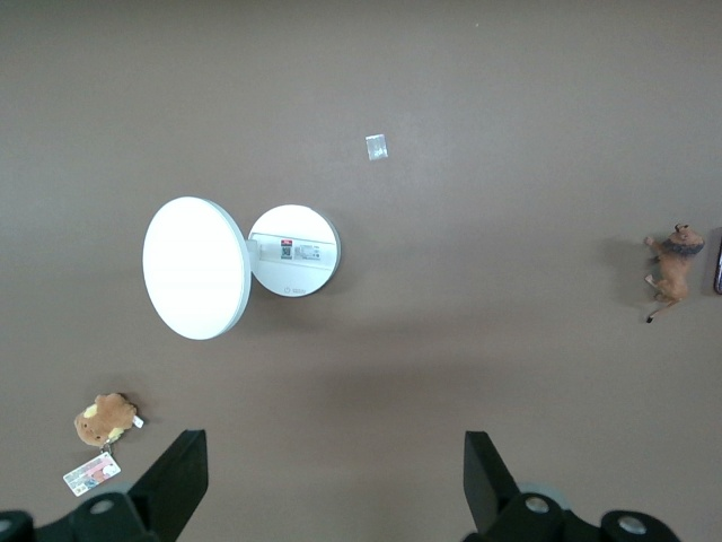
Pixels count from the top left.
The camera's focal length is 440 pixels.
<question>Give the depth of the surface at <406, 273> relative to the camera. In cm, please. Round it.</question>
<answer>~59 centimeters</answer>
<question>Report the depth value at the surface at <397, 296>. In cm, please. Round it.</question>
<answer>~59 centimeters</answer>
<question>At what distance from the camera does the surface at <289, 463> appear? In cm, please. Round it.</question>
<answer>~63 centimeters</answer>
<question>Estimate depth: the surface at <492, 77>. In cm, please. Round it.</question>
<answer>~55 centimeters</answer>
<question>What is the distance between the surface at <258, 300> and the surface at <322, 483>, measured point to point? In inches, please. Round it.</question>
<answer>~11 inches</answer>
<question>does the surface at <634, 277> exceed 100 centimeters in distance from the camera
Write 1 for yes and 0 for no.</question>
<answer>0</answer>
